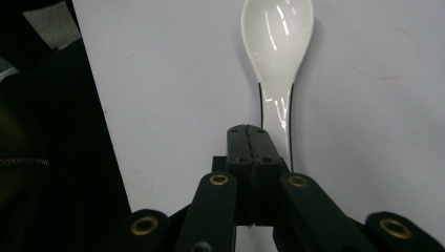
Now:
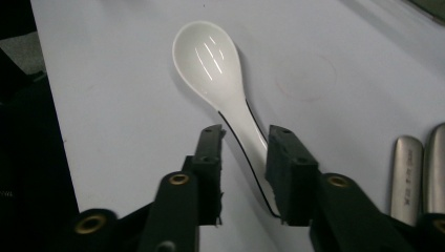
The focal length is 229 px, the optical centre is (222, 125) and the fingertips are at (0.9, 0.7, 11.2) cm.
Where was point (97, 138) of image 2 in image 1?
[140, 110]
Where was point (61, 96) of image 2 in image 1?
[99, 64]
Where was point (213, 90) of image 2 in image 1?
[268, 62]
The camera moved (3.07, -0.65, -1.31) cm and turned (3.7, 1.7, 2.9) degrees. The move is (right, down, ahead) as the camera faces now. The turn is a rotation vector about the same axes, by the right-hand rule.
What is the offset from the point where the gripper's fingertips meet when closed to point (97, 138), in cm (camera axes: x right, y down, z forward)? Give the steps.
Same point in image 1: (140, 110)
Lens distortion: small
With the camera's turn undone = (140, 110) rotated by (-3.7, -1.7, -2.9) degrees = (132, 129)
Parallax in x = 132 - 97 = 35 px
Pixels from centre = 132 - 222 = -90 px
Depth = (focal length · move right - pixels from centre · move ahead) / parallax = (229 · 3.07 - (-90) · (-1.31)) / 35 = (703.03 - 117.9) / 35 = 585.13 / 35 = 16.7 cm
Right of the camera = (x - centre x) · depth / focal length = (97 - 222) · 16.7 / 229 = -9.1 cm
Down from the camera = (y - centre y) · depth / focal length = (138 - 125) · 16.7 / 229 = 0.9 cm
From the fingertips = (right, down, depth) - fingertips = (-9.1, 0.9, 16.7) - (0.9, 0.7, 11.2) = (-10.0, 0.2, 5.5) cm
Between the fingers? no
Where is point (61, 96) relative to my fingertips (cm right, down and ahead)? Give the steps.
Same point in image 1: (99, 64)
Lens distortion: small
With the camera's turn undone = (99, 64) rotated by (-3.7, -1.7, -2.9) degrees = (89, 85)
Parallax in x = 89 - 61 = 28 px
Pixels from centre = 89 - 222 = -133 px
Depth = (focal length · move right - pixels from centre · move ahead) / parallax = (229 · 3.07 - (-133) · (-1.31)) / 28 = (703.03 - 174.23) / 28 = 528.8 / 28 = 18.9 cm
Right of the camera ≈ -13.4 cm
Down from the camera ≈ -2.5 cm
From the fingertips = (right, down, depth) - fingertips = (-13.4, -2.5, 18.9) - (0.9, 0.7, 11.2) = (-14.3, -3.2, 7.7) cm
Between the fingers? no
